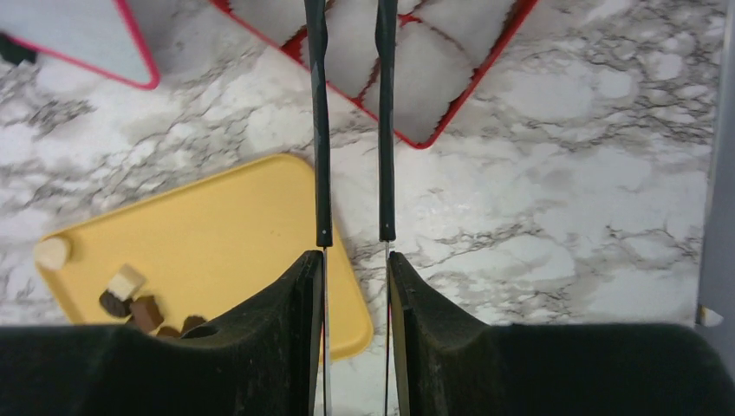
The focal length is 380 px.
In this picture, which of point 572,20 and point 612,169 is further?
point 612,169

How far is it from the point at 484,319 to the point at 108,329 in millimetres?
395

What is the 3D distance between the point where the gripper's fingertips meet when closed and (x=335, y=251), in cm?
22.3

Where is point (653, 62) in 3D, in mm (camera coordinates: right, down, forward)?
(241, -125, 315)

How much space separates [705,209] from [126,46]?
0.507 meters

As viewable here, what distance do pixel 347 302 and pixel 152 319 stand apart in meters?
0.201

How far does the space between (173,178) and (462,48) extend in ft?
0.947

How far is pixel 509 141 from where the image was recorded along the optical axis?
33.8 centimetres

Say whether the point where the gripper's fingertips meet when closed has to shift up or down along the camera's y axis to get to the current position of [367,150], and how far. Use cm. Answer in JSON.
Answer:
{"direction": "up", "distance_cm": 7.3}

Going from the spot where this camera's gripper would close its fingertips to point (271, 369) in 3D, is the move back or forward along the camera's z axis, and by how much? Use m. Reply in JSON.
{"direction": "back", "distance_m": 0.082}

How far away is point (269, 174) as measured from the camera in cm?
35.1

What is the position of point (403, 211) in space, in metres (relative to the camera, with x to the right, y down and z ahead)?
(0.032, 0.001, 0.360)

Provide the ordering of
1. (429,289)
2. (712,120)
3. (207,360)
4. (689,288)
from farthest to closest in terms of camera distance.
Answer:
(689,288) > (712,120) > (429,289) > (207,360)

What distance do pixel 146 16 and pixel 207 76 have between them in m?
0.070

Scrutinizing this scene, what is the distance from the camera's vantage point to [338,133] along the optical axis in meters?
0.342

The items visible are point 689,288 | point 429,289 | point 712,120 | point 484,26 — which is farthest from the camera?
point 689,288

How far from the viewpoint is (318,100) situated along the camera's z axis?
0.139 metres

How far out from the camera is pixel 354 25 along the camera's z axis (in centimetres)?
31.3

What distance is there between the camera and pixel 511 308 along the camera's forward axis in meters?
0.383

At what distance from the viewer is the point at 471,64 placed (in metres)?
0.310

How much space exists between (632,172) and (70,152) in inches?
20.80

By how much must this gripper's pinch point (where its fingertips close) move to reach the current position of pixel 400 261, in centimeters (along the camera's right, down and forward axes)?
(1.6, -0.2, -2.2)

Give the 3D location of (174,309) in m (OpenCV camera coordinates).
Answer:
(-0.207, 0.106, 0.397)

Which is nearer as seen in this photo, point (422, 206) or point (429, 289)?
point (429, 289)

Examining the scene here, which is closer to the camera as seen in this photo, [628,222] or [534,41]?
[534,41]

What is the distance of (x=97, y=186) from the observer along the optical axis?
14.40 inches

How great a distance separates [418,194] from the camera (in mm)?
355
